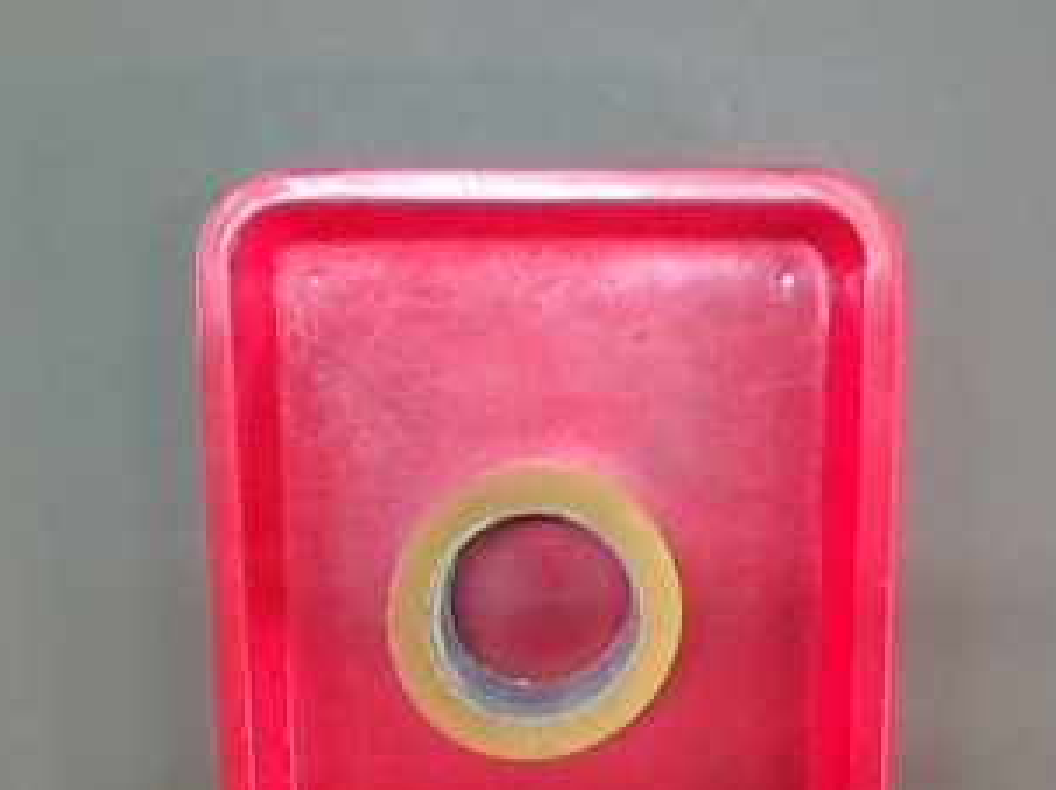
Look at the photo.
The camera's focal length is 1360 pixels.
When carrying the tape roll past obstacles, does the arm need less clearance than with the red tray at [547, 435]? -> yes
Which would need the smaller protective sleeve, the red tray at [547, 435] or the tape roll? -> the tape roll
